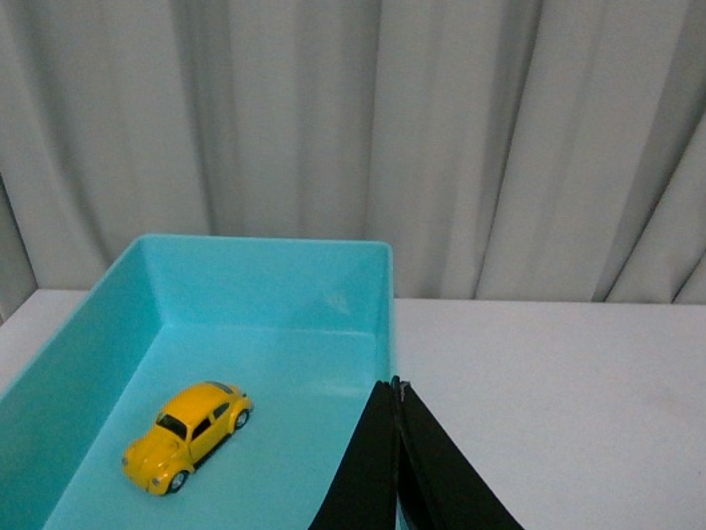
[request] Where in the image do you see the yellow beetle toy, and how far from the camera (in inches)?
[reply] (187,434), 14.4 inches
